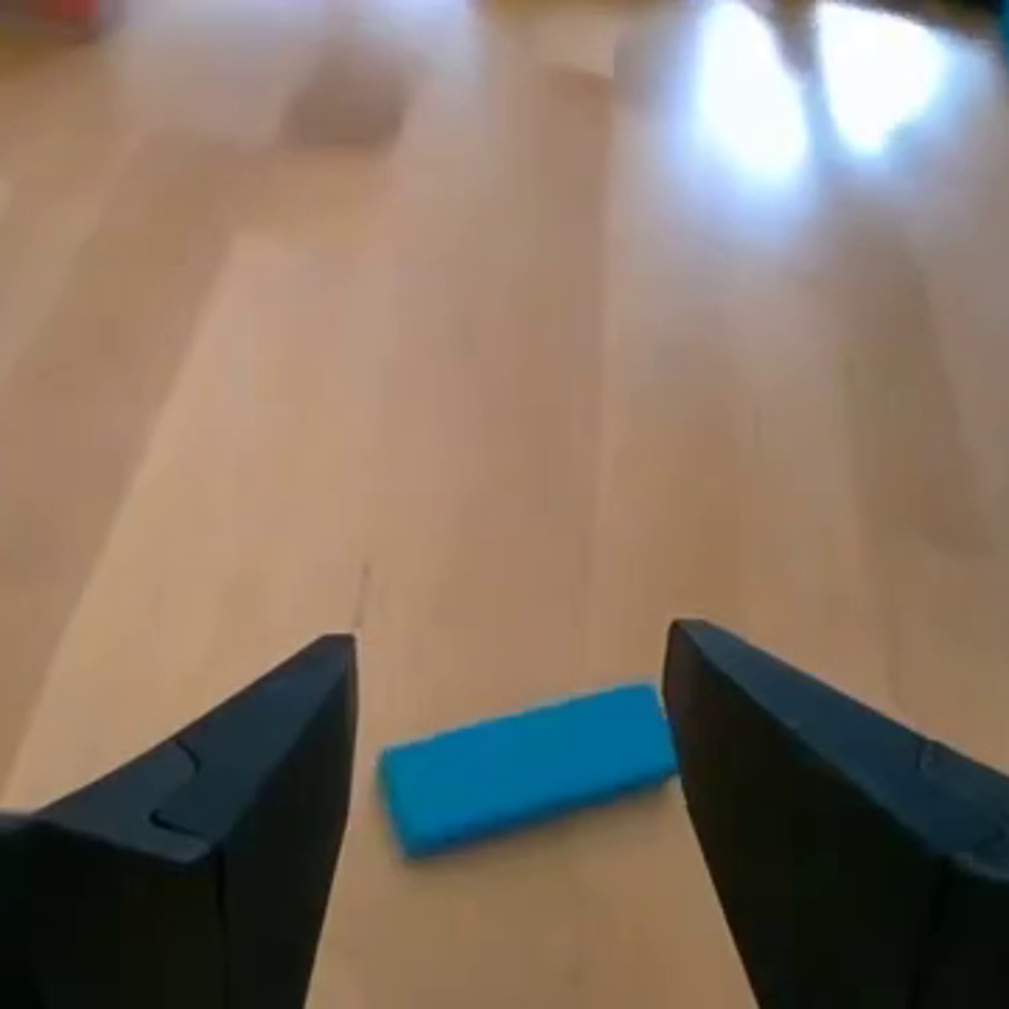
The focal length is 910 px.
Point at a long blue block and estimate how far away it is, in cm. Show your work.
Location: (505, 772)
Endpoints: (512, 716), (543, 818)
Span in pixels = √((543 - 512)² + (818 - 716)²) = 107 px
Real span ≈ 2.6 cm
Depth = focal length · real span / span in pixels = 910 · 2.6 / 107 = 22.1 cm
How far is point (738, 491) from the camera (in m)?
0.30
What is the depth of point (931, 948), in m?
0.06
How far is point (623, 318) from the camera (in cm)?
34.4
